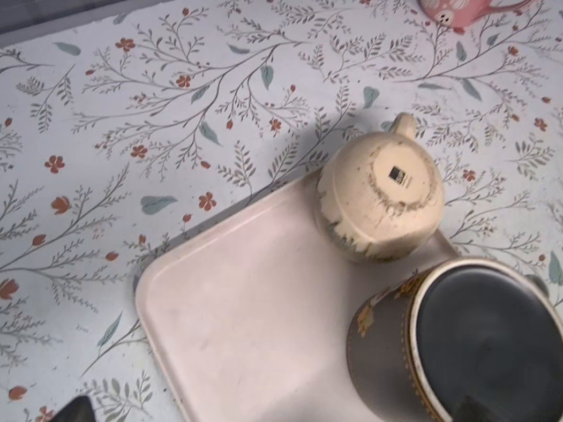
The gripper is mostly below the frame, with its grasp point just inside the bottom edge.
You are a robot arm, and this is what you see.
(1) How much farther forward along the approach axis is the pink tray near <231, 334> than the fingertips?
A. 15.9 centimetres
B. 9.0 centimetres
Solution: A.
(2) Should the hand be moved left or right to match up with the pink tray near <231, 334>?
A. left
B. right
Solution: A.
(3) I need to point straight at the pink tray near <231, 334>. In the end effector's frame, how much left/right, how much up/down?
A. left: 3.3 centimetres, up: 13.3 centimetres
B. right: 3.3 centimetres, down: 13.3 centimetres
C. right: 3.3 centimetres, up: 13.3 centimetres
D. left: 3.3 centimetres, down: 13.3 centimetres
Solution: D.
